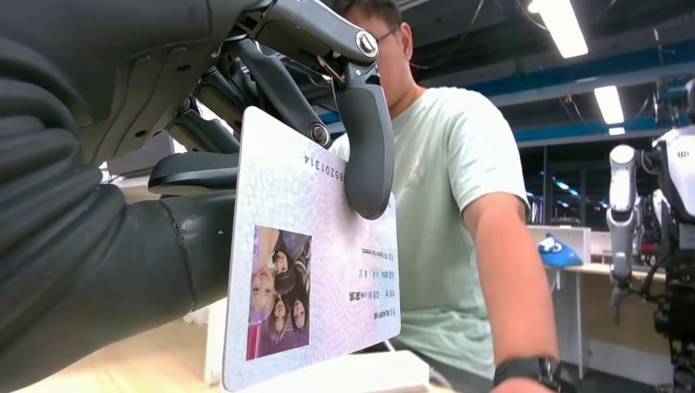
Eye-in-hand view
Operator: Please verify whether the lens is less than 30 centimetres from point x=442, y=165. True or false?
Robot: False.
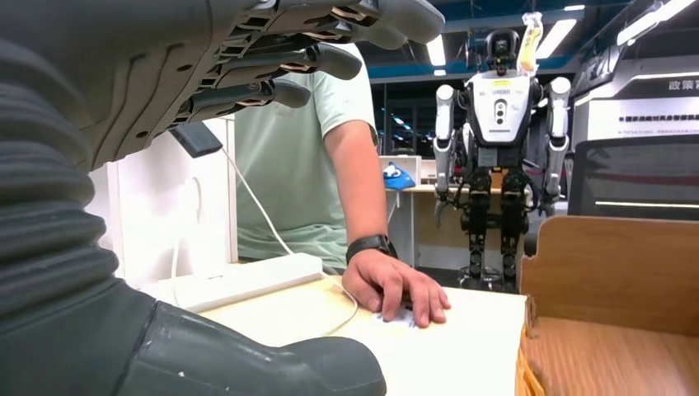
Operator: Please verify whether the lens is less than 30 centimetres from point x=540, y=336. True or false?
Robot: True.
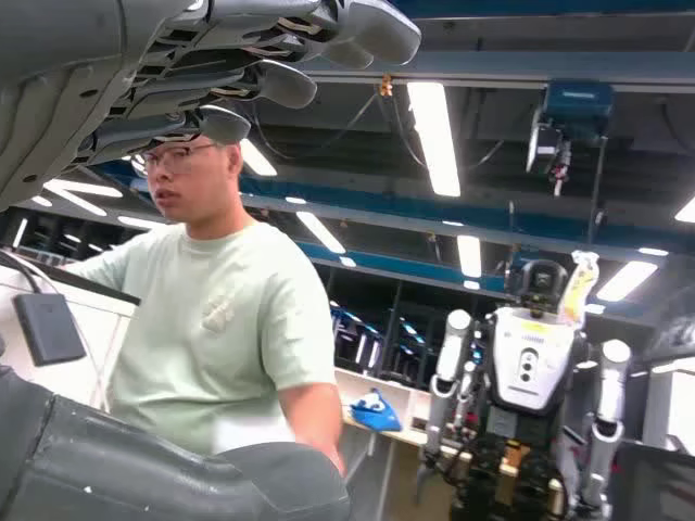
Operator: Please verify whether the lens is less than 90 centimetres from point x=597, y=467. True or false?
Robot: False.
